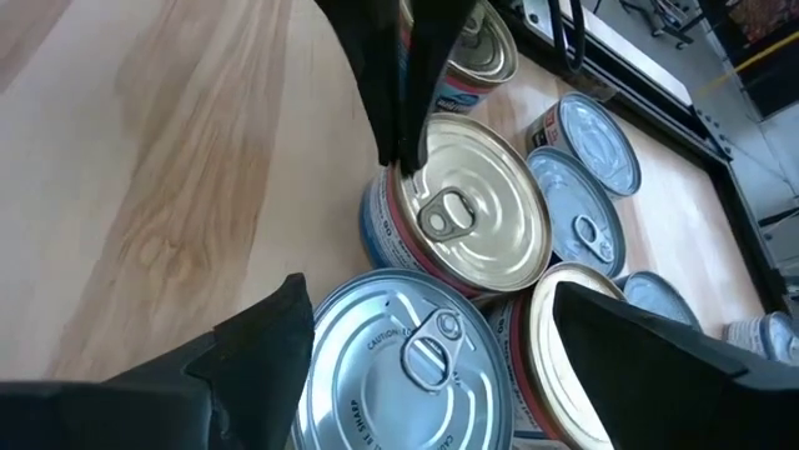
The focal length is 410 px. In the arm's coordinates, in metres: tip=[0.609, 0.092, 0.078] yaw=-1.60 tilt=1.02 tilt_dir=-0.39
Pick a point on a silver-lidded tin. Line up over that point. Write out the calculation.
Silver-lidded tin: pixel (418, 356)
Going straight down, the gripper lands at: (377, 336)
Offset right in the picture: about 0.017 m
Offset up in the picture: about -0.004 m
Picture right, in the arm's axes = (cos(yaw), sin(yaw)) = (cos(-1.60), sin(-1.60)) = (-0.029, -1.000)
Picture up, in the arm's axes = (-sin(yaw), cos(yaw)) = (1.000, -0.029)
Move = offset right * picture right + offset up * picture up = 0.017 * (-0.029, -1.000) + (-0.004) * (1.000, -0.029) = (-0.004, -0.017) m
Target = tip + move = (0.609, 0.092) + (-0.004, -0.017) = (0.605, 0.075) m
Length of the move = sqrt((-0.004)^2 + (-0.017)^2) = 0.017 m
Lined up already (within 0.02 m)? 0.017 < 0.02, so yes
